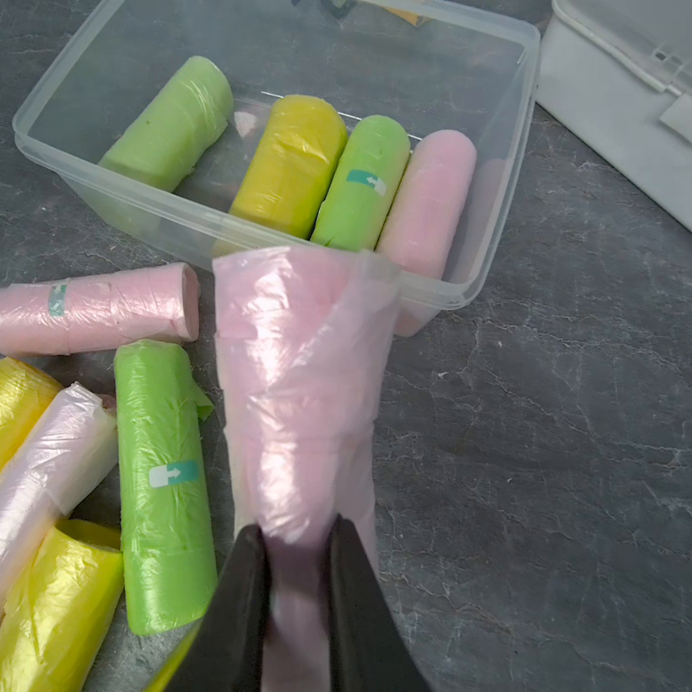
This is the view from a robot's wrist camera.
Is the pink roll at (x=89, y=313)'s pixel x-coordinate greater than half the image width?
no
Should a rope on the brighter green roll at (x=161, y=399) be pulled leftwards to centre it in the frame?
no
